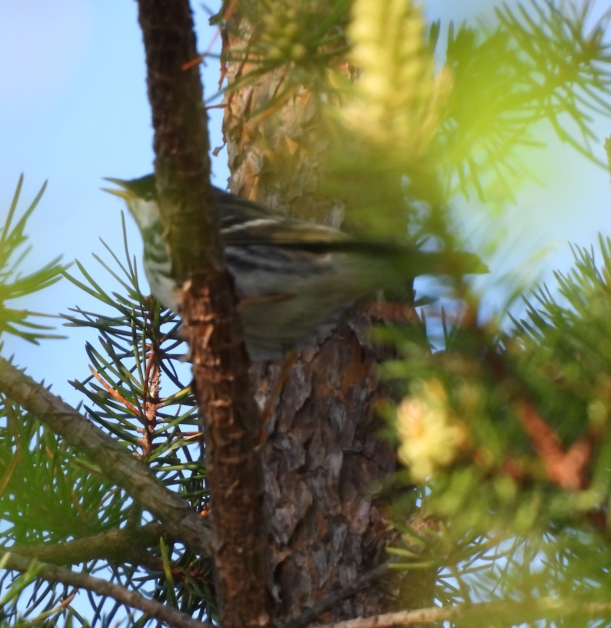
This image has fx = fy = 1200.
the bird near (x=285, y=266) distance from viewpoint (millimeters)	396
closer one (point (x=471, y=68), the dead brown needle near (x=115, y=392))	point (x=471, y=68)
depth reading for point (x=370, y=422) (millimeters)	429
point (x=54, y=487) camera distance (millimeters)	383
